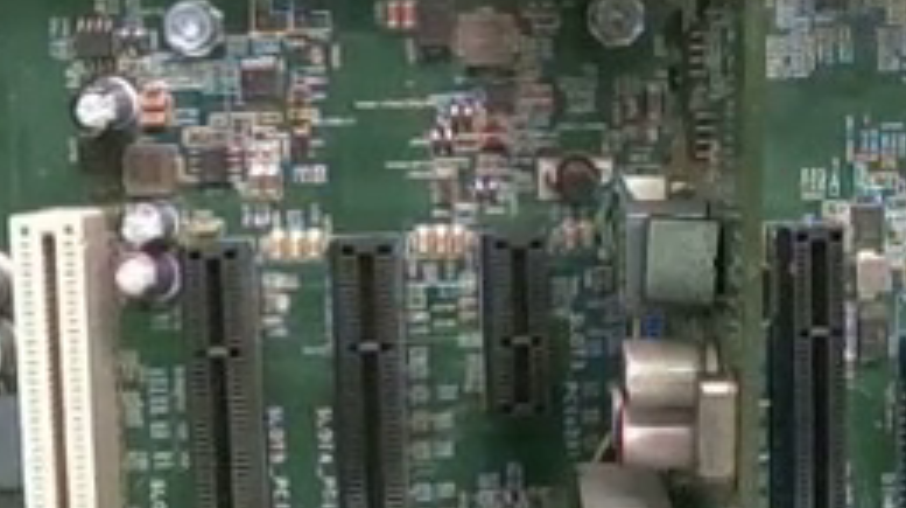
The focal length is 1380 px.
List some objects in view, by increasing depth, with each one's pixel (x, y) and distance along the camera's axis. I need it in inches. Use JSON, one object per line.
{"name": "silver cylindrical capacitor", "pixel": [141, 278], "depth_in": 7.1}
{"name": "black expansion slot", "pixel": [515, 310], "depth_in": 7.5}

